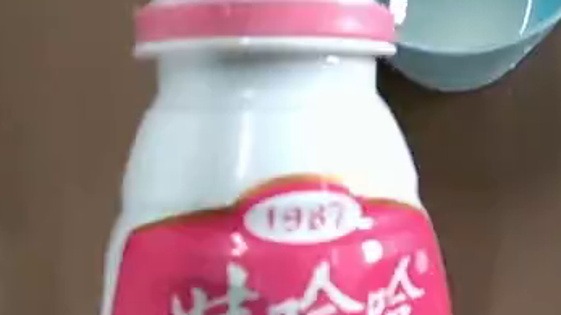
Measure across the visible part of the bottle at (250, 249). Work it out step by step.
Actual size ≈ 4.6 cm
Opposite edges: (107, 249), (438, 249)
Size in pixels = 438 - 107 = 331 px
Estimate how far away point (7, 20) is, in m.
0.27
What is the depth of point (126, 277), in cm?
8.0
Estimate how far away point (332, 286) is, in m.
0.07
